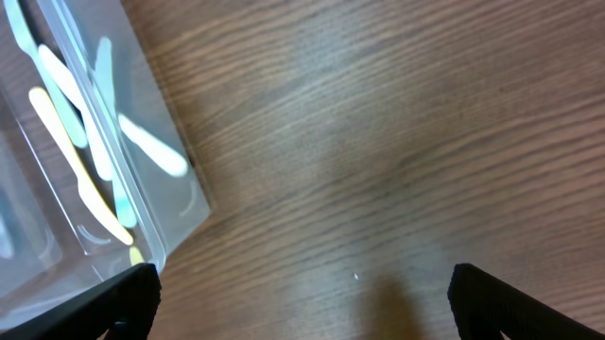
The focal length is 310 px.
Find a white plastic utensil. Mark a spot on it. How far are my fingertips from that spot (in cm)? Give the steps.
Where the fingertips would meet: pixel (299, 281), depth: about 9.5 cm
White plastic utensil: pixel (93, 201), depth: about 30.3 cm
Forward = object depth - fingertip depth = 30.3 - 9.5 = 20.8 cm
Right of the fingertips: about -20.6 cm
Down from the fingertips: about -0.2 cm
Total distance = sqrt(forward^2 + right^2 + down^2) = sqrt(20.8^2 + (-20.6)^2 + (-0.2)^2) = 29.3 cm
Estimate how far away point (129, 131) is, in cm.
28.2
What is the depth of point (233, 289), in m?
0.307
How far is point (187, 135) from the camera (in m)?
0.285
